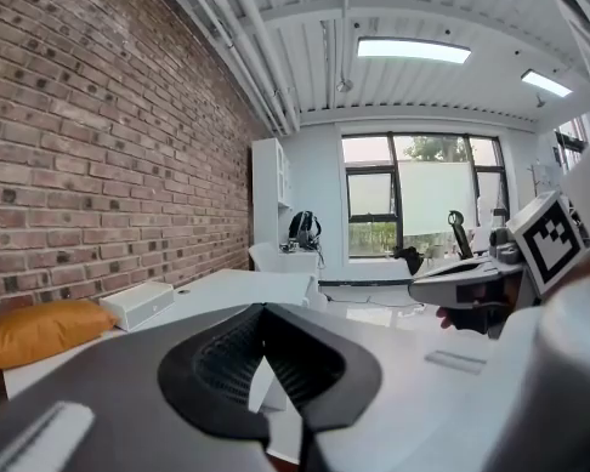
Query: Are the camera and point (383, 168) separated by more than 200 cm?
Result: Yes
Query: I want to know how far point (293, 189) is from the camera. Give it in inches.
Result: About 114 in
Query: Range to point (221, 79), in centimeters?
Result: About 112 cm
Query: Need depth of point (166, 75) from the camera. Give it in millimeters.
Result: About 584 mm
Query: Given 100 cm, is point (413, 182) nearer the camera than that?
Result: No
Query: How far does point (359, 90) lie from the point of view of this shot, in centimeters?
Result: About 219 cm
